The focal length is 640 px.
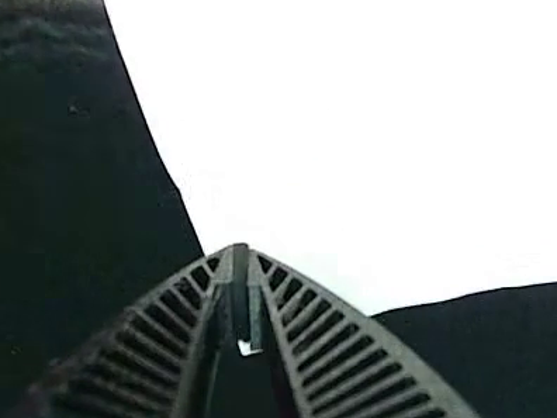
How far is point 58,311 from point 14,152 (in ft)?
0.191

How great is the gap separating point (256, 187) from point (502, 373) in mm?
125

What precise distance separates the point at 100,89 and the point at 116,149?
0.018m

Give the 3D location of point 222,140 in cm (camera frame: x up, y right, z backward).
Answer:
(2.0, -1.6, -18.3)

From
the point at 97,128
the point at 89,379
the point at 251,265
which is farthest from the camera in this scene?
the point at 97,128

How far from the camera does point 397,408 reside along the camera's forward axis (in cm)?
9.0

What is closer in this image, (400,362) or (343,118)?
(400,362)

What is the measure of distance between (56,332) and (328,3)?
0.139 metres

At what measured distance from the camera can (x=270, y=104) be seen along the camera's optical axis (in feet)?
0.583

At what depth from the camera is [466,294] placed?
0.729 ft

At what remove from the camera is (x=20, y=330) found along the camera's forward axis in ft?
0.715

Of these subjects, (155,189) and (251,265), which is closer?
(251,265)

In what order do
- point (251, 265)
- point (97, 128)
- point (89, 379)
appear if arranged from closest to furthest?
point (89, 379), point (251, 265), point (97, 128)

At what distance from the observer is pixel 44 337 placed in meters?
0.220

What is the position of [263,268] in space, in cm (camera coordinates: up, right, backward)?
(-1.2, -0.3, -13.1)

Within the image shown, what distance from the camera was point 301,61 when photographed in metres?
0.171

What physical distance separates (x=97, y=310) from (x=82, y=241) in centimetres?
2.7

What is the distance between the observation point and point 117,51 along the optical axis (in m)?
0.166

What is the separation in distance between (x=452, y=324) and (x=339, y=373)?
0.145 meters

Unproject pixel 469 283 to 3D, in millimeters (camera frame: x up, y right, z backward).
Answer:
(-25, 65, -218)

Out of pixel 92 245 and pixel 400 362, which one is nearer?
pixel 400 362

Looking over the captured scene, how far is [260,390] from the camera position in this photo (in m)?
0.244

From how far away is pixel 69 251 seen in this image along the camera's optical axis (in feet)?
0.657
